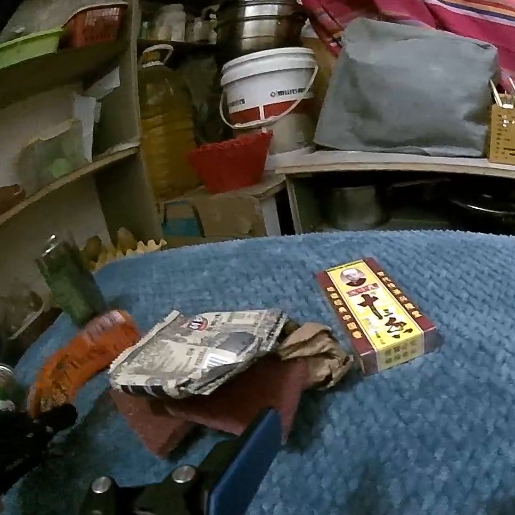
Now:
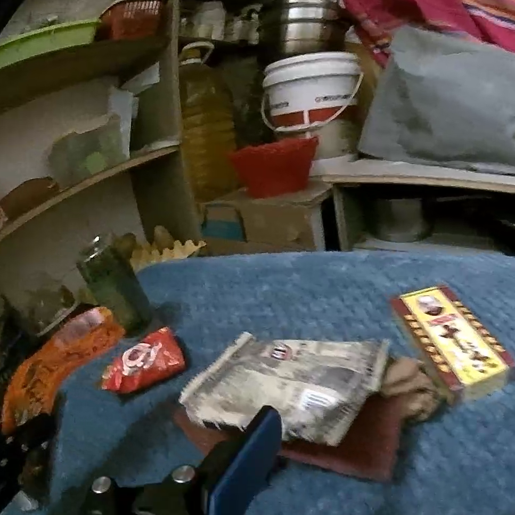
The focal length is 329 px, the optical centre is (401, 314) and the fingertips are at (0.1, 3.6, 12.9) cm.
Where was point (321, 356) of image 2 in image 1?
[231, 324]
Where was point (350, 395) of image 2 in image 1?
[245, 356]
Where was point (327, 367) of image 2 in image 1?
[230, 333]
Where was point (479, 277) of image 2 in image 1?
[411, 250]
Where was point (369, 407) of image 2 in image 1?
[264, 368]
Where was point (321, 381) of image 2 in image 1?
[223, 345]
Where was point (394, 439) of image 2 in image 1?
[292, 402]
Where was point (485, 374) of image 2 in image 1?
[398, 339]
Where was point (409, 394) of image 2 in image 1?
[312, 358]
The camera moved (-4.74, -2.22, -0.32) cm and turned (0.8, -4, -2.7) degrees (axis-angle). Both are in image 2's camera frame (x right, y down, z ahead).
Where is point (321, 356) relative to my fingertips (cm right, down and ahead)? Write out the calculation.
In image 1: (231, 324)
Lens distortion: too large to triangulate
Depth ≈ 20.2 cm
Right of the camera = (x − centre x) × depth / focal length = (321 − 401) × 20.2 / 329 = -4.9 cm
Down from the camera = (y − centre y) × depth / focal length = (356 − 314) × 20.2 / 329 = 2.6 cm
Offset = (right, down, depth) − fingertips = (-4.9, 2.6, 20.2) − (0.1, 3.6, 12.9) = (-5.0, -1.0, 7.3) cm
Would closing now pinch that exact spot? no
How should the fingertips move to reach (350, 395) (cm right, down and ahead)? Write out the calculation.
In image 1: (245, 356)
Lens distortion: too large to triangulate
Depth ≈ 17.0 cm
Right of the camera = (x − centre x) × depth / focal length = (350 − 401) × 17.0 / 329 = -2.6 cm
Down from the camera = (y − centre y) × depth / focal length = (395 − 314) × 17.0 / 329 = 4.2 cm
Offset = (right, down, depth) − fingertips = (-2.6, 4.2, 17.0) − (0.1, 3.6, 12.9) = (-2.7, 0.6, 4.1) cm
Would closing now pinch that exact spot? no
